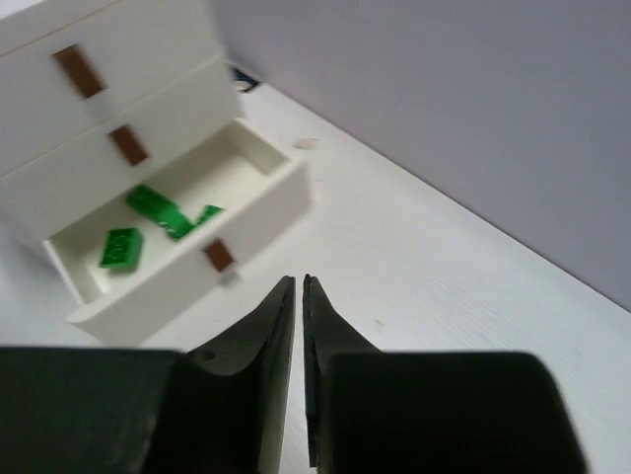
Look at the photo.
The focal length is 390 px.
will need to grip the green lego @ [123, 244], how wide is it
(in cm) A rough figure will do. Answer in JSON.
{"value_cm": 4}
